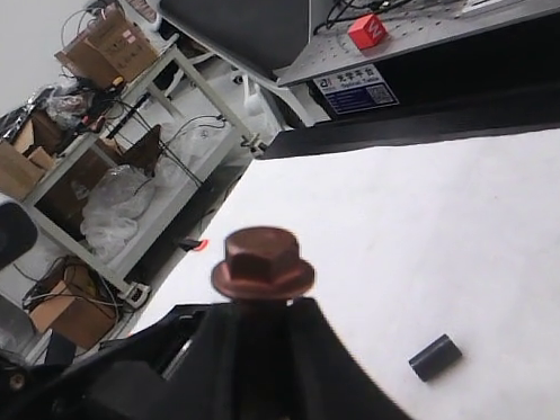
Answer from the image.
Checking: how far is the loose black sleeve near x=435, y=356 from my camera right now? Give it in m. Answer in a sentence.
I'd say 0.40 m.

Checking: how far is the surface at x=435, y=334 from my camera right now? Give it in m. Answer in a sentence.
I'd say 0.42 m.

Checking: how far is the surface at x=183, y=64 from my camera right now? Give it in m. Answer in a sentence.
I'd say 2.69 m.

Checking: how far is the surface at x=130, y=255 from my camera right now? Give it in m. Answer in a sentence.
I'd say 2.70 m.

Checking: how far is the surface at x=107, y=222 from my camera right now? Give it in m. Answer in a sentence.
I'd say 2.84 m.

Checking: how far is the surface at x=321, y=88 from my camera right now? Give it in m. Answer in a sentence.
I'd say 0.81 m.

